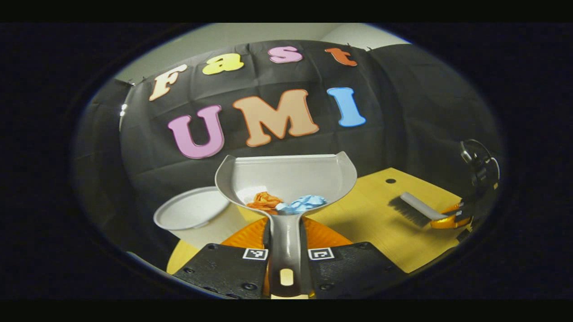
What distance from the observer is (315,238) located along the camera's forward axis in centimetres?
9.1

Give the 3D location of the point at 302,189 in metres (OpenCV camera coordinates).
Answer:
(0.021, 0.041, 0.179)

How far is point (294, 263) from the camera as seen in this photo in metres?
0.08

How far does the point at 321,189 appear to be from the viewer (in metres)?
0.18

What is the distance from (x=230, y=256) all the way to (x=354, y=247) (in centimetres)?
7.3

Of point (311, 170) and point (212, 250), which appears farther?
point (311, 170)

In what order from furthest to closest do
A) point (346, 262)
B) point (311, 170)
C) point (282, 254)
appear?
point (311, 170) → point (282, 254) → point (346, 262)

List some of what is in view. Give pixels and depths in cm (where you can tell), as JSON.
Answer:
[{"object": "loaded dustpan", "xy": [287, 179], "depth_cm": 18.9}, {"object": "trash", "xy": [289, 202]}, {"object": "garbage bin", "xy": [192, 215]}]

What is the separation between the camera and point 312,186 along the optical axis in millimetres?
180

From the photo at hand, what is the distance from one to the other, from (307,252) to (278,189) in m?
0.12

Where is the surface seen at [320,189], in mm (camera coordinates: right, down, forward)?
(43, 41, 177)

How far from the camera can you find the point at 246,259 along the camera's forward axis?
5.8 centimetres

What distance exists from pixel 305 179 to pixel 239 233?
0.385 ft

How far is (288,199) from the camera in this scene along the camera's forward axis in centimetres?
17.1

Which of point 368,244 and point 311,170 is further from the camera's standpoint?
point 311,170

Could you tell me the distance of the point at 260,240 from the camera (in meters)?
0.09

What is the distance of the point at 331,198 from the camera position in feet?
0.55

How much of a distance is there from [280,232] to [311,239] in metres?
0.03
